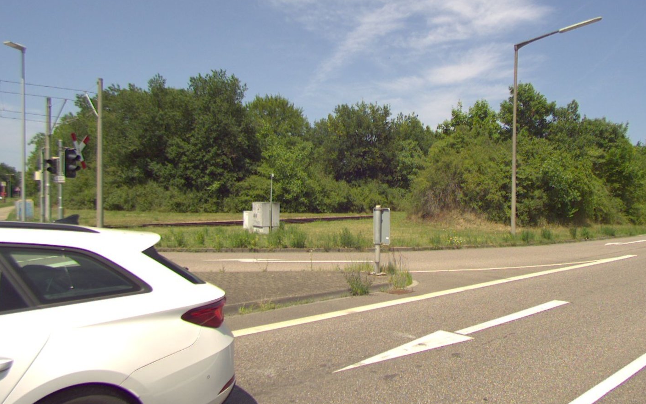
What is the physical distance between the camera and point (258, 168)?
4520cm

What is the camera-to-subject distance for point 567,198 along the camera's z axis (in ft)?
89.1

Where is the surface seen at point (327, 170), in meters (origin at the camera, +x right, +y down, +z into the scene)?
(0.59, -3.78, 57.07)

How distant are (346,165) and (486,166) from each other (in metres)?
29.8

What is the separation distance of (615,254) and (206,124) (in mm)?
35565

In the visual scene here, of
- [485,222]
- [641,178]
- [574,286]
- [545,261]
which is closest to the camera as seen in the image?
[574,286]

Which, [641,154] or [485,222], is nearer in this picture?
[485,222]

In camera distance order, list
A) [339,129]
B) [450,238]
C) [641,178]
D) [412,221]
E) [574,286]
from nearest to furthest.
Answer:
[574,286] < [450,238] < [412,221] < [641,178] < [339,129]

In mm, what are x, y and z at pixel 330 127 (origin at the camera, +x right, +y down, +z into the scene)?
(1028, -9098, 58215)

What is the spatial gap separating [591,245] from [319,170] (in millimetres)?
40469

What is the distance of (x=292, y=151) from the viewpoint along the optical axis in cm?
4674

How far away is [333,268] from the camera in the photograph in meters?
10.5

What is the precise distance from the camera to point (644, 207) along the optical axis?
36.2m

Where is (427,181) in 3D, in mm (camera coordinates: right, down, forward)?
(6586, -1266, 28297)

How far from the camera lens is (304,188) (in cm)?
4469

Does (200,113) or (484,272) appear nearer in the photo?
(484,272)

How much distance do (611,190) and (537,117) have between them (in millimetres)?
7556

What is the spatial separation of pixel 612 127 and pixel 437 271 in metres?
36.0

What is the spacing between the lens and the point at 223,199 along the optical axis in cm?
4190

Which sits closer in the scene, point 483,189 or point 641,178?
point 483,189

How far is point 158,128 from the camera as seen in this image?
4447 cm

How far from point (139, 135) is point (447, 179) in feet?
97.4

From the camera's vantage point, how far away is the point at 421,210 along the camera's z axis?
30.1 metres
